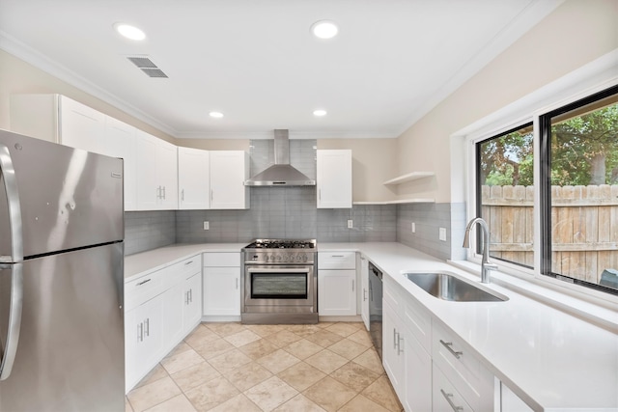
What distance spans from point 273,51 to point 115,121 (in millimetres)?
1429

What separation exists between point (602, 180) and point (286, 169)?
2.75 meters

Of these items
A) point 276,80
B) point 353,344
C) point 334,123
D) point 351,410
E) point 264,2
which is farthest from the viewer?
point 334,123

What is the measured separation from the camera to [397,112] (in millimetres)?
2801

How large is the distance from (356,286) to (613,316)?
211 centimetres

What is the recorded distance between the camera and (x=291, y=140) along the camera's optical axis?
11.7 feet

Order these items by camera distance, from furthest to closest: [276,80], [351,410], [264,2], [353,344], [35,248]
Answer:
[353,344]
[276,80]
[351,410]
[264,2]
[35,248]

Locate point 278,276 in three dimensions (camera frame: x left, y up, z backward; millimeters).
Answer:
(360, -834, -2941)

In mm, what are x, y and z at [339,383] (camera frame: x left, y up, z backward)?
(-241, -1409, -1972)

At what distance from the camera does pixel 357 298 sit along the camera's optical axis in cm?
298

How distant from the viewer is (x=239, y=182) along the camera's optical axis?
3270 millimetres

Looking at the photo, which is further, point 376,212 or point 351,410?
point 376,212

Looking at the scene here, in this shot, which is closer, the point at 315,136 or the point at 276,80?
the point at 276,80

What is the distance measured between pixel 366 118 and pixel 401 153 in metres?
0.80

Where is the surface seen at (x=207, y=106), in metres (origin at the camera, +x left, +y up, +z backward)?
(1.07, 1.04, -2.61)

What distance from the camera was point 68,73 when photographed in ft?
6.28

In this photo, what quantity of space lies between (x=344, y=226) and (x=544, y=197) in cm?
231

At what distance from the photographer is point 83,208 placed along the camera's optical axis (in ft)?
4.20

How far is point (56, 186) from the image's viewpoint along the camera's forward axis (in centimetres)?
114

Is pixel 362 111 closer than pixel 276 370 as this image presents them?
No

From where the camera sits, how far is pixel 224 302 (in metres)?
3.00

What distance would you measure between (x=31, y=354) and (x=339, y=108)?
9.11 feet

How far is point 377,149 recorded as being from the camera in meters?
3.58
